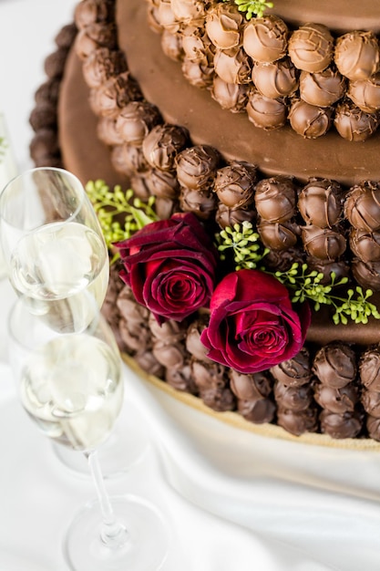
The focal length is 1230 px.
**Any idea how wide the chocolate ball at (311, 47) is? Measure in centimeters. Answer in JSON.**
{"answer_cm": 2.5}

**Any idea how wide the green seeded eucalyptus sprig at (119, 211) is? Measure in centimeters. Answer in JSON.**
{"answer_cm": 4.3}

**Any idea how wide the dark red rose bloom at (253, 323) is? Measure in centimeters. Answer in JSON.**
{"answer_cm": 5.7}

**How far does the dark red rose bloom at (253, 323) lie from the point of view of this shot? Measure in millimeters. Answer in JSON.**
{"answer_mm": 683}

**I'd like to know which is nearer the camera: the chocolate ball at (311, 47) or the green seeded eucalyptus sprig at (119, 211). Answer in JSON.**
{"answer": "chocolate ball"}

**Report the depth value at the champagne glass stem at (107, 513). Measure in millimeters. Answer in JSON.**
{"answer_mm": 734}

